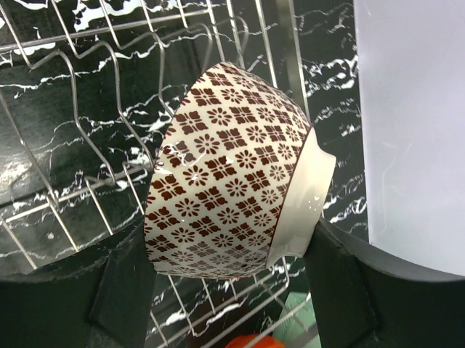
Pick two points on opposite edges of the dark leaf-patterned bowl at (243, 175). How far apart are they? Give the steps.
Physical span ≈ 7.1 cm
Edge pixels: (157, 157), (322, 204)
Span in pixels = √((322 - 157)² + (204 - 157)²) = 172 px
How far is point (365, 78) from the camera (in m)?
0.39
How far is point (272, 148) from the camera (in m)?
0.11
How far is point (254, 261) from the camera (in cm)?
8.0
